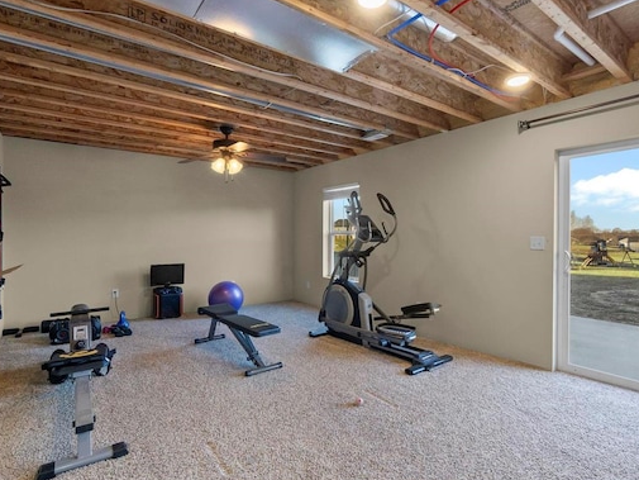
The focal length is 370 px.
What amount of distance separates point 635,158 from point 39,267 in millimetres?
6694

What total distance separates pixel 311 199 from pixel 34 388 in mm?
4476

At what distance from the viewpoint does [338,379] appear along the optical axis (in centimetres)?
323

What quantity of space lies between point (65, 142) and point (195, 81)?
3.22m

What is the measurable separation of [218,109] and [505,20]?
269 centimetres

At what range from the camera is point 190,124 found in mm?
4229

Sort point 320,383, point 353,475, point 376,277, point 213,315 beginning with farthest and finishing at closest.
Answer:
point 376,277
point 213,315
point 320,383
point 353,475

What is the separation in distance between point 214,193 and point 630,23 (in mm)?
5470

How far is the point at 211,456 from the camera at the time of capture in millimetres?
2159

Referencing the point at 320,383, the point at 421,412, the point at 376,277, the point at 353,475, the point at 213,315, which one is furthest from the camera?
the point at 376,277

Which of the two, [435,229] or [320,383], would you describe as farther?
[435,229]

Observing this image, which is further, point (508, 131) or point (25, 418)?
point (508, 131)

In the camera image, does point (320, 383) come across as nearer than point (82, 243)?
Yes

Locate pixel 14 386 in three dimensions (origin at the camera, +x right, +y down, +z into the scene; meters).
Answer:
(-2.50, 1.21, 3.18)

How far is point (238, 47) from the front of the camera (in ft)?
8.95

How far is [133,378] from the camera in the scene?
332 centimetres

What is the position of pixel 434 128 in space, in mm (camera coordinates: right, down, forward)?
(1307, -1258, 4099)

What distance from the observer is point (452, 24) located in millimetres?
2102

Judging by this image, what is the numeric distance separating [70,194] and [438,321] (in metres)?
5.12

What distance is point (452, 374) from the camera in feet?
10.8

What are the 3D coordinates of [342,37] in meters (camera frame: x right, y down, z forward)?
(0.15, -1.28, 2.32)

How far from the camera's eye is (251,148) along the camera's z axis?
17.9ft

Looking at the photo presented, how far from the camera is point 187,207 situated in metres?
5.99
